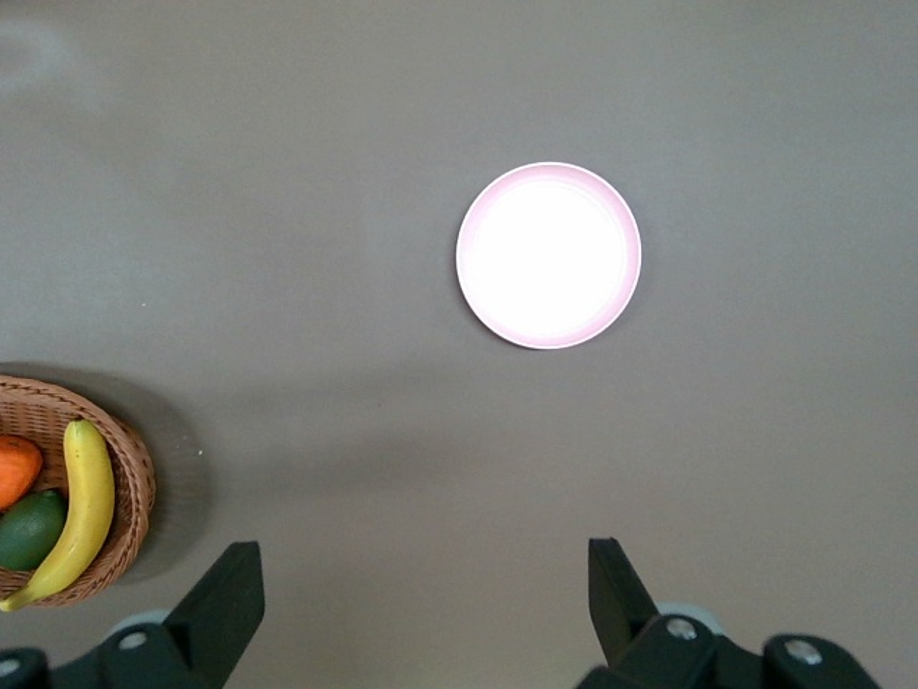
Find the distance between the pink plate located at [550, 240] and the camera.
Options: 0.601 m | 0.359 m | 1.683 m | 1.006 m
0.601 m
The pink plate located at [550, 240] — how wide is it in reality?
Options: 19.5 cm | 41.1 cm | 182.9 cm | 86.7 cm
19.5 cm
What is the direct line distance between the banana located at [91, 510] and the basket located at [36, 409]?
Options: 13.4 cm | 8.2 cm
13.4 cm
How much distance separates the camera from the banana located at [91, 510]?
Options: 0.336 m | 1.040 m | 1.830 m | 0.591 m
0.591 m
